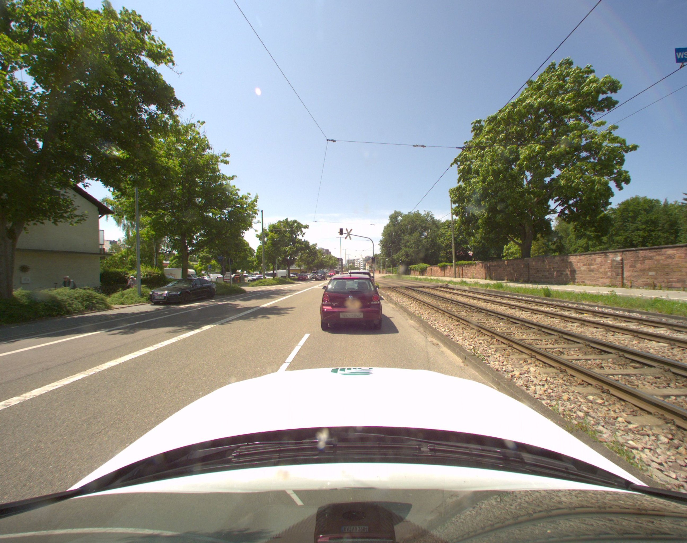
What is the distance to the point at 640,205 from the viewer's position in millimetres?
55245

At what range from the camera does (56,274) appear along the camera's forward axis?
16.9 meters

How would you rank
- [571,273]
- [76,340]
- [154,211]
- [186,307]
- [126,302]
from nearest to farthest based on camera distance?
[76,340]
[186,307]
[126,302]
[571,273]
[154,211]

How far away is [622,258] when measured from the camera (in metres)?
13.8

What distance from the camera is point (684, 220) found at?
48.6m

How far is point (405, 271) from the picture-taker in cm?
7168

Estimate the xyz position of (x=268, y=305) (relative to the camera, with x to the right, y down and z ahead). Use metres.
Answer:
(-3.71, 1.63, 11.93)

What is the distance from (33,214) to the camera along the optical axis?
386 inches

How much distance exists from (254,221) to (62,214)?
12817 mm

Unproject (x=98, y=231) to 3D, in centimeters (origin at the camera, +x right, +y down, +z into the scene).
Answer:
(-1886, -284, 1944)

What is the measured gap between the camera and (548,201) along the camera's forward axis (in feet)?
82.4

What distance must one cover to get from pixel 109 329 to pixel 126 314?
14.2 ft

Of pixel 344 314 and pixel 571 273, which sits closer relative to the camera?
pixel 344 314

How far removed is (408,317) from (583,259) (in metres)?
15.1

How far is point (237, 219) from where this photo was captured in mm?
20505

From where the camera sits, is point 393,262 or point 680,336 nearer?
point 680,336

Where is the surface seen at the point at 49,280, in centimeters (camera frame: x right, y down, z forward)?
(-1926, 67, 1655)

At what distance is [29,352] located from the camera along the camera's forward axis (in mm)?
5394

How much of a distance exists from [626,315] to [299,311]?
10265 millimetres

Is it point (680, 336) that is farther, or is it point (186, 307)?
point (186, 307)

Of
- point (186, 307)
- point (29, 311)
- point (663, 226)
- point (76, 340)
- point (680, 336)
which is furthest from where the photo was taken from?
point (663, 226)

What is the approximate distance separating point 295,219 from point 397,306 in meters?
41.9

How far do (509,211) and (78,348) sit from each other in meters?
22.8
